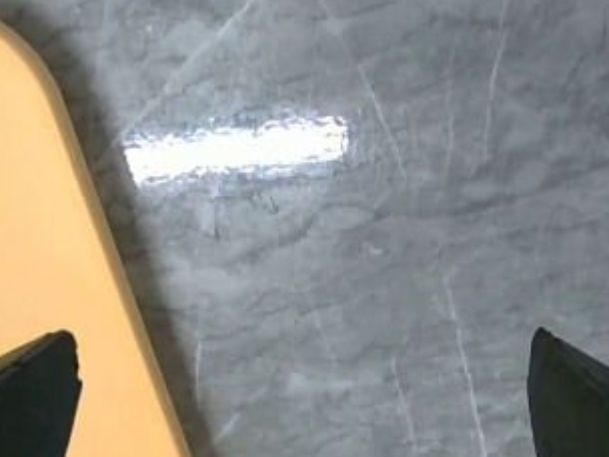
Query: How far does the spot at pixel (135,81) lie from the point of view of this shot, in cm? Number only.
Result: 22.8
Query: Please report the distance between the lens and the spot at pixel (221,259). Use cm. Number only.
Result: 24.8
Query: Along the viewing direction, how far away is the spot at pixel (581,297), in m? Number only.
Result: 0.228
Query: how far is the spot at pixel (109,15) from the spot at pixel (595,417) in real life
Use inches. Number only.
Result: 6.7
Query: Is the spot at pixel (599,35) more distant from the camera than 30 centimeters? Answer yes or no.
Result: no
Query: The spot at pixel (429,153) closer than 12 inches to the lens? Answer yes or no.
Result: yes
